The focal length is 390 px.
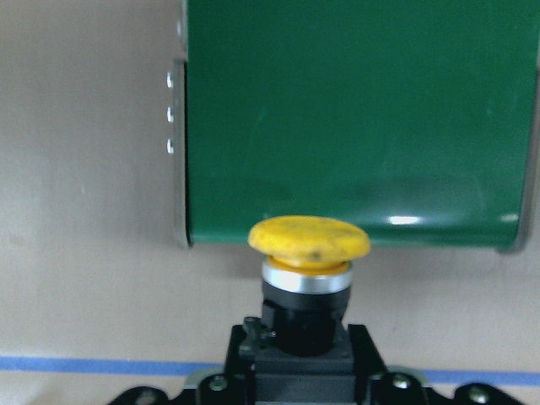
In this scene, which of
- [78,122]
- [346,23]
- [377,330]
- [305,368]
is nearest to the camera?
[305,368]

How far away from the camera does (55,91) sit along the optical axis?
234mm

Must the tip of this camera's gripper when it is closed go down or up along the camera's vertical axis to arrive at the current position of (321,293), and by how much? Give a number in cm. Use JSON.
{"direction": "up", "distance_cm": 2.9}

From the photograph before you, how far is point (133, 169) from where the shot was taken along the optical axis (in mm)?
241

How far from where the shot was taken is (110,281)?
250mm

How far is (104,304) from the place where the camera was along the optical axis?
25.2cm

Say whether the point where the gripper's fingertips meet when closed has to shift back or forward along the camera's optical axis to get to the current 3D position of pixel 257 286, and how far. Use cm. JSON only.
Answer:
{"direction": "forward", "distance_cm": 9.1}

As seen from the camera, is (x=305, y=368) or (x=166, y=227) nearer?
(x=305, y=368)

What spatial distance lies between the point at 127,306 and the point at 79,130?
115 mm

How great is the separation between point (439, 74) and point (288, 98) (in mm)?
66

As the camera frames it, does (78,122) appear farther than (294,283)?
Yes

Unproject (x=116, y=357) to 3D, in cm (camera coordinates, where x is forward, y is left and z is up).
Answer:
(25.6, 10.3, -10.2)

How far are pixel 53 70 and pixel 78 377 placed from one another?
0.197m

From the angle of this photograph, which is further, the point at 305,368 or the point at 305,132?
the point at 305,132

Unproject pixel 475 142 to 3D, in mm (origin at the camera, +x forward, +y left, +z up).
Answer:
(173, -90, 27)

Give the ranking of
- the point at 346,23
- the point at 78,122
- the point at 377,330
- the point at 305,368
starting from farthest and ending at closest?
1. the point at 377,330
2. the point at 78,122
3. the point at 346,23
4. the point at 305,368

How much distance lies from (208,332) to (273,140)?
0.480 ft

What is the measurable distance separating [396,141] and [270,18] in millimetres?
76

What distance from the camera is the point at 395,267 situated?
25.2 centimetres

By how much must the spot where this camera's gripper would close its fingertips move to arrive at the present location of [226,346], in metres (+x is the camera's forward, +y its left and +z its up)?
(0.096, 0.043, -0.037)

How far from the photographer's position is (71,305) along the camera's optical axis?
9.89 inches

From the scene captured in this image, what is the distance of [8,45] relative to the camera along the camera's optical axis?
23.0 cm

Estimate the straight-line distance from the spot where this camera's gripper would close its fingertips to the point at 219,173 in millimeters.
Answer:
81

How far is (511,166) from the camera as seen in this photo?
174 millimetres

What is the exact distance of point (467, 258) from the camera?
0.252 meters

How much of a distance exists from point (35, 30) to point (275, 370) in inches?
9.24

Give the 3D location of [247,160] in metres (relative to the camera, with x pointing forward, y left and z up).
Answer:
(0.173, 0.012, 0.018)
